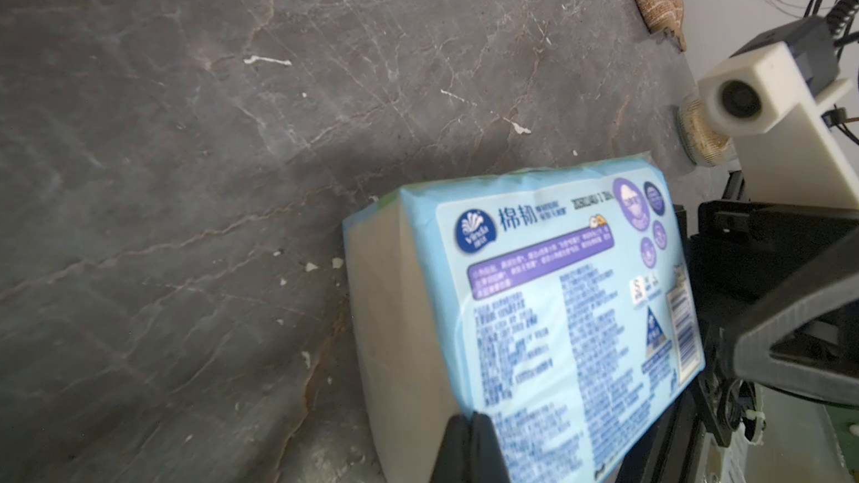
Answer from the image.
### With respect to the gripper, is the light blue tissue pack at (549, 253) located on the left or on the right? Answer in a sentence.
Compared with the jaws, the light blue tissue pack at (549, 253) is off to the right.

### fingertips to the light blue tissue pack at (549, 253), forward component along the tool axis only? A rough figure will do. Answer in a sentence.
Looking down the gripper's axis, the fingertips are behind the light blue tissue pack at (549, 253) by 35 mm.

